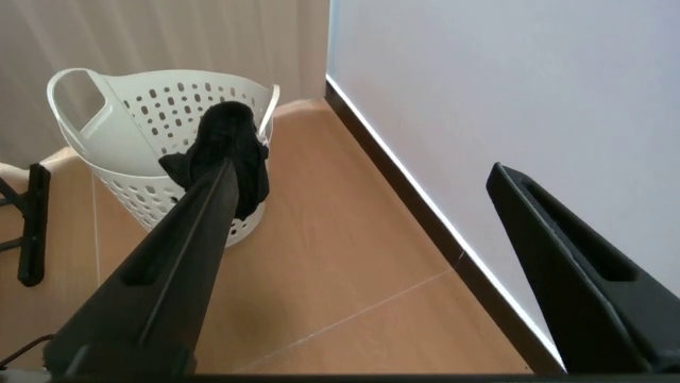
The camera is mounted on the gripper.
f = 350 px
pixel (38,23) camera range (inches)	31.3
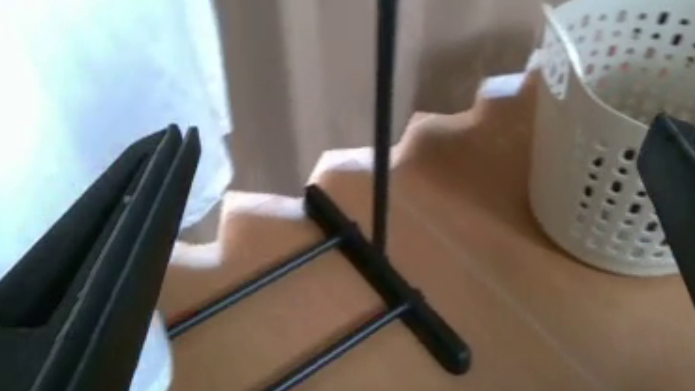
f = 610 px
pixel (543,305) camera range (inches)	37.7
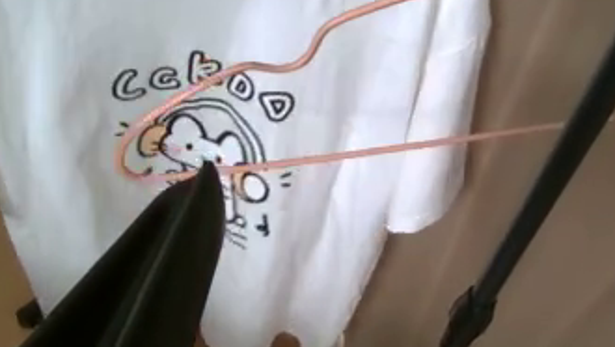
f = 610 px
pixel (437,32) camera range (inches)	20.6
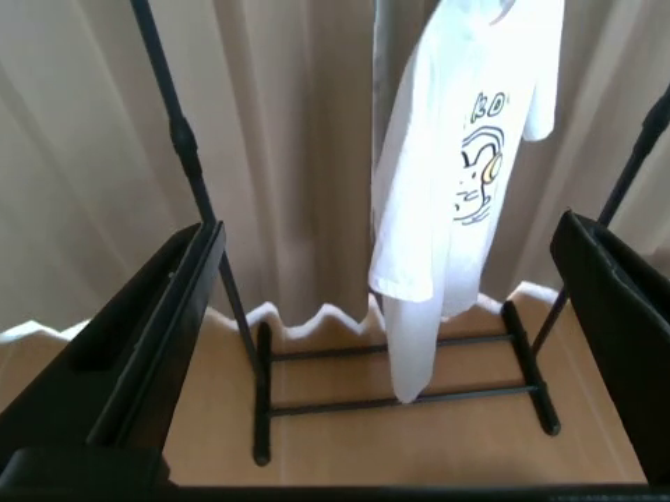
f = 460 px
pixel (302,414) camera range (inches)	49.4
